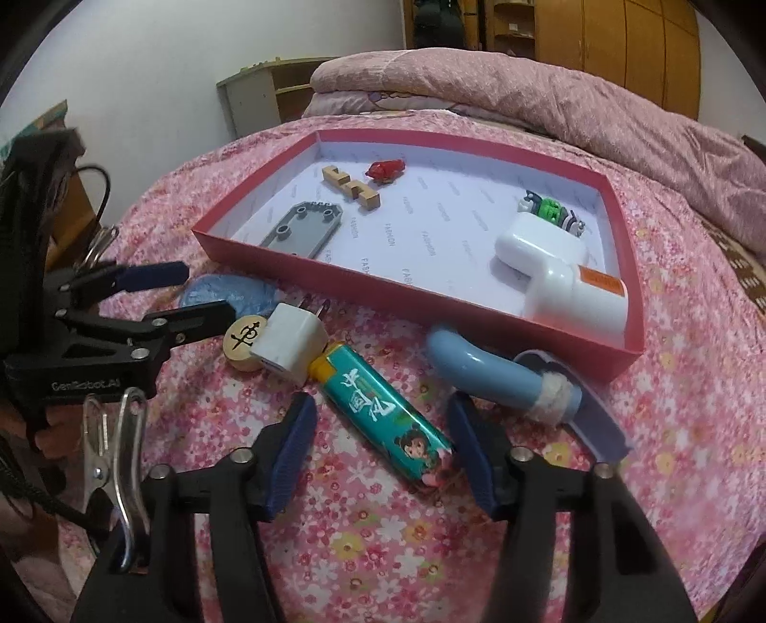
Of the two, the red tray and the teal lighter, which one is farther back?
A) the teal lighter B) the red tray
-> B
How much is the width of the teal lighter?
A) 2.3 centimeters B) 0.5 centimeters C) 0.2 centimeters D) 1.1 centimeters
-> A
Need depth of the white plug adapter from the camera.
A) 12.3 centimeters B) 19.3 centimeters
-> A
